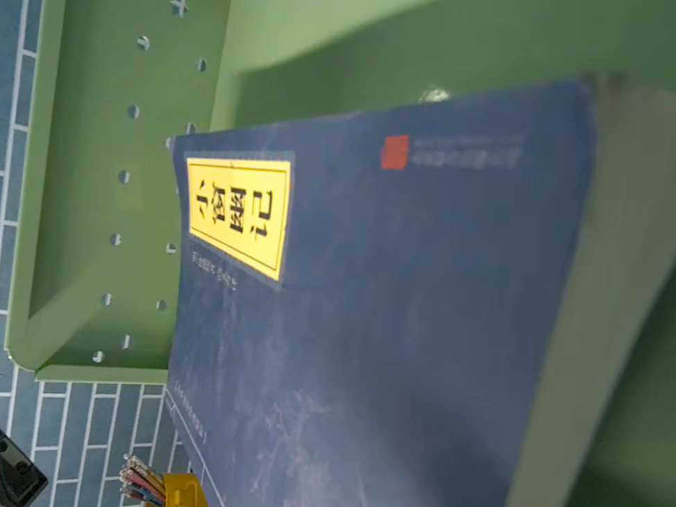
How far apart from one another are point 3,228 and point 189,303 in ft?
1.883

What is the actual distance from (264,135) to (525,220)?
0.289ft

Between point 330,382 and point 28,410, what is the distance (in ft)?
2.518

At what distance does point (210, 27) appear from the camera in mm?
242

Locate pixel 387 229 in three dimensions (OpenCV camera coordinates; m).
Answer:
(0.009, -0.004, 0.095)

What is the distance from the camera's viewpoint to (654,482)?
0.078 meters

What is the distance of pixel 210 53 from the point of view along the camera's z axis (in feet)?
0.802

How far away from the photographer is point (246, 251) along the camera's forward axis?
15.0 centimetres

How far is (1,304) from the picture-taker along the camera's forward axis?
615mm

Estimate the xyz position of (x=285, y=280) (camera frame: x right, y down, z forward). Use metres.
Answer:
(-0.015, 0.008, 0.132)

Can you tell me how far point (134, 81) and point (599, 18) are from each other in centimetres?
19.7

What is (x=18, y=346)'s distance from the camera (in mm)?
205

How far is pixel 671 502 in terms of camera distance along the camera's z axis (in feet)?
0.249

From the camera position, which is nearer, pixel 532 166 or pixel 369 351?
pixel 532 166

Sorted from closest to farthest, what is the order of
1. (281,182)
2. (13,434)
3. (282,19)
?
(281,182), (282,19), (13,434)

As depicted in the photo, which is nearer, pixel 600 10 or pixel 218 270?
pixel 600 10

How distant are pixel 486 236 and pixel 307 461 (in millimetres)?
71

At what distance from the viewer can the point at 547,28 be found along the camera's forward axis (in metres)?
0.105

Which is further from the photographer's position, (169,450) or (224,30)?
(169,450)

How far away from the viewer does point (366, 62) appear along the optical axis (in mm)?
151

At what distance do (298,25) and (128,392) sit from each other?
73.4cm

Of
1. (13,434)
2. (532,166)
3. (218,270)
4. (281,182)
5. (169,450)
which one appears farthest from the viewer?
(169,450)

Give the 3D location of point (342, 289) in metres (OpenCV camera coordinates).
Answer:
(0.000, 0.008, 0.108)
